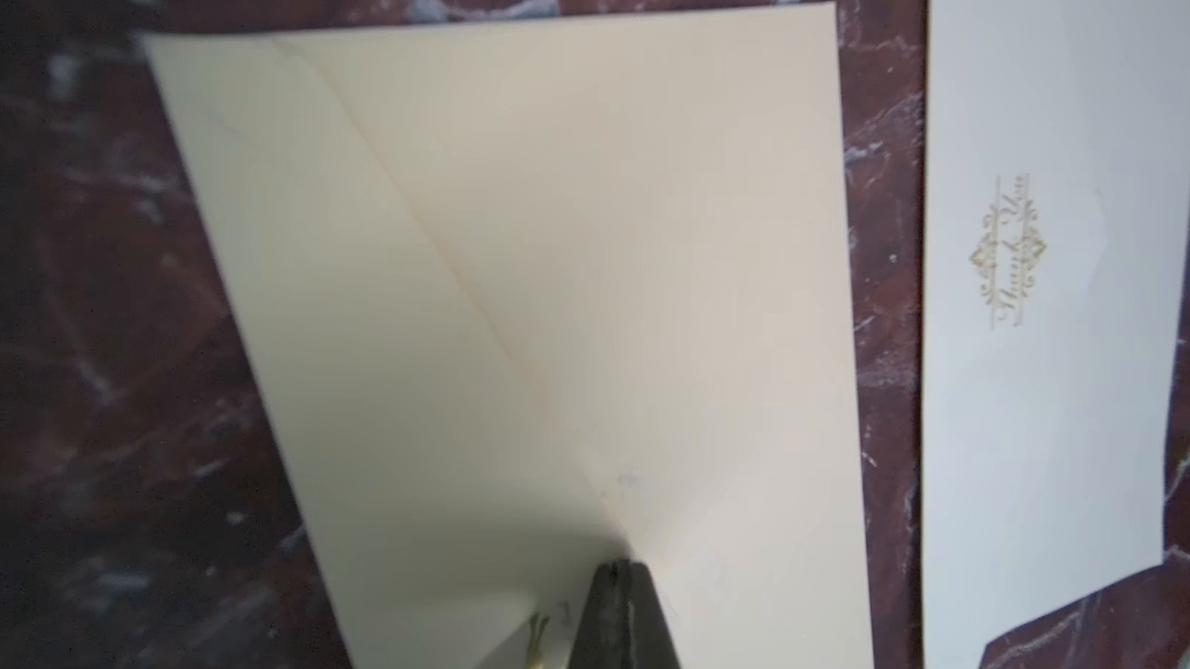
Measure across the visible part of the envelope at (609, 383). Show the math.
Physical size ≈ 11.3 cm
Edge pixels: (267, 404), (853, 369)
Size in the image = √((853 - 267)² + (404 - 369)²) = 587 px
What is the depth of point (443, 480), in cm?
8.3
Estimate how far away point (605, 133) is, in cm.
8.5
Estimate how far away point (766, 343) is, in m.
0.10
